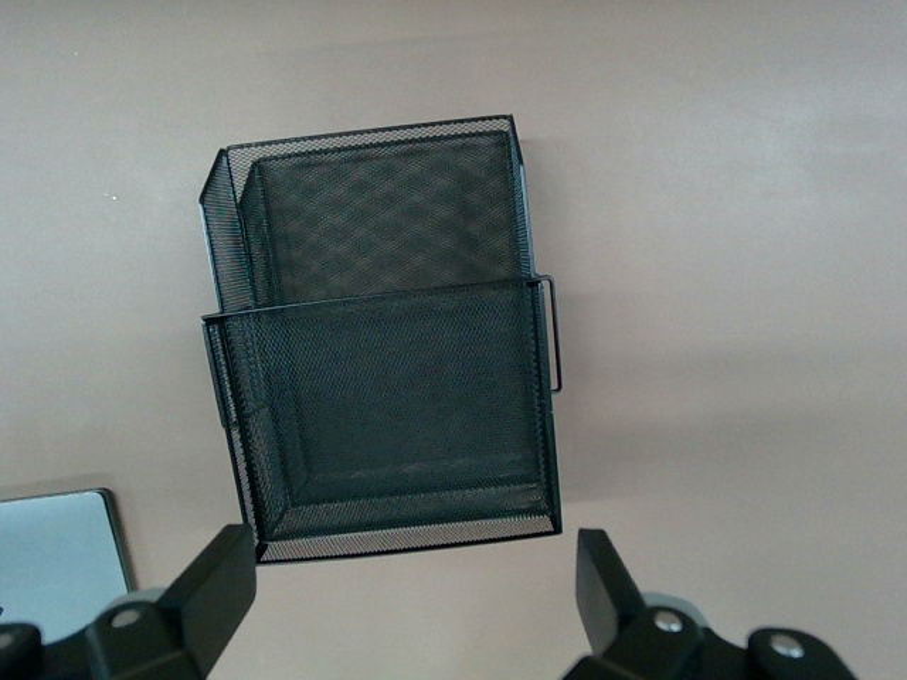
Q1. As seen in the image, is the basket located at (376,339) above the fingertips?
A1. Yes.

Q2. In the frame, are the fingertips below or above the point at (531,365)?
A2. The fingertips appear below the point at (531,365) in the frame.

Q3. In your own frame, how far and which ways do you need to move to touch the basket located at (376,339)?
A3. Should be 6.6 cm to the left, 1.8 cm up and 38.9 cm forward.

